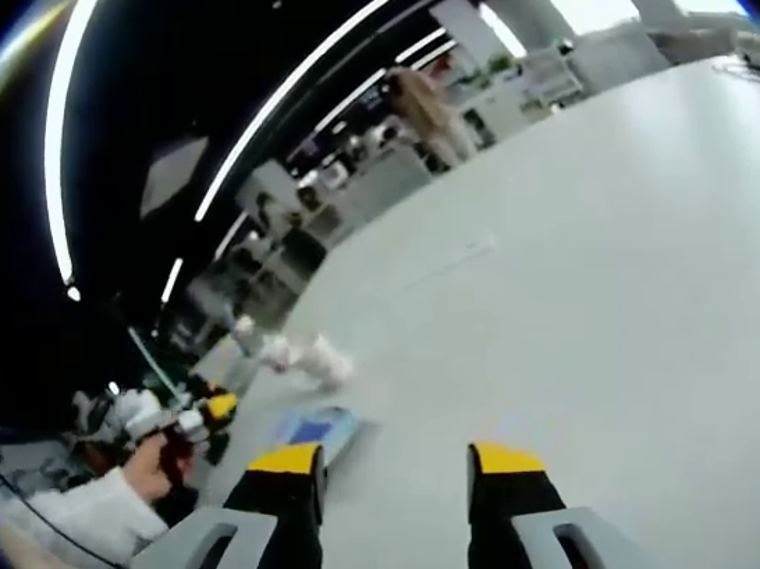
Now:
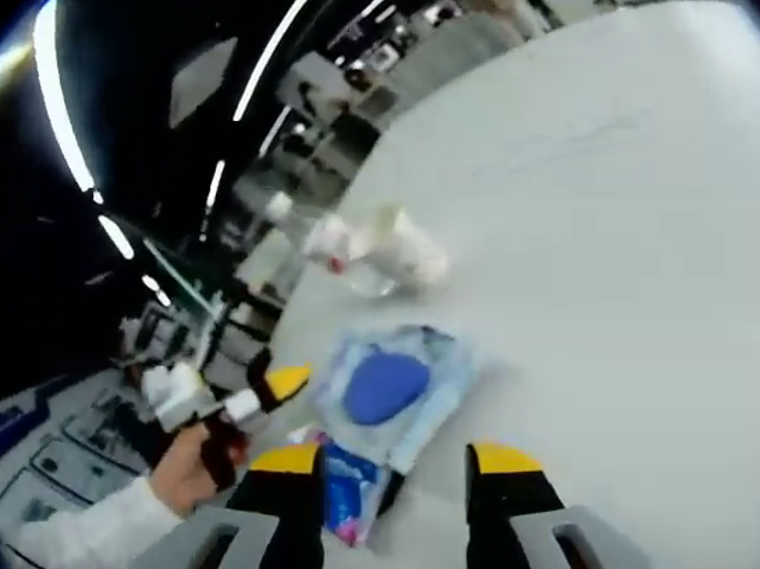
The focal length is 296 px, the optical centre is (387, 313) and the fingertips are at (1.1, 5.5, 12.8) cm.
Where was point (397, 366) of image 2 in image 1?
[319, 434]
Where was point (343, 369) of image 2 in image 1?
[284, 435]
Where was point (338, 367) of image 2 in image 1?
[281, 435]
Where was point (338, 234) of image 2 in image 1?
[282, 347]
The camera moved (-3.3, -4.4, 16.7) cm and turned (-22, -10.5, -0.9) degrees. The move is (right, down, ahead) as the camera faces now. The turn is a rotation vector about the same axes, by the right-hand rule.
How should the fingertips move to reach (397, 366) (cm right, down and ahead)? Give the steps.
In image 1: (319, 434)
Lens distortion: too large to triangulate
Depth ≈ 24.9 cm
Right of the camera = (x - centre x) * depth / focal length = (397 - 387) * 24.9 / 296 = 0.8 cm
Down from the camera = (y - centre y) * depth / focal length = (366 - 313) * 24.9 / 296 = 4.5 cm
Offset = (right, down, depth) - fingertips = (0.8, 4.5, 24.9) - (1.1, 5.5, 12.8) = (-0.3, -1.0, 12.1) cm
Between the fingers? no
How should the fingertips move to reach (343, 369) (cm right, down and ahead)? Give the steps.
In image 1: (284, 435)
Lens distortion: too large to triangulate
Depth ≈ 32.0 cm
Right of the camera ≈ -4.9 cm
Down from the camera ≈ 6.2 cm
Offset = (right, down, depth) - fingertips = (-4.9, 6.2, 32.0) - (1.1, 5.5, 12.8) = (-6.0, 0.7, 19.2) cm
Between the fingers? no
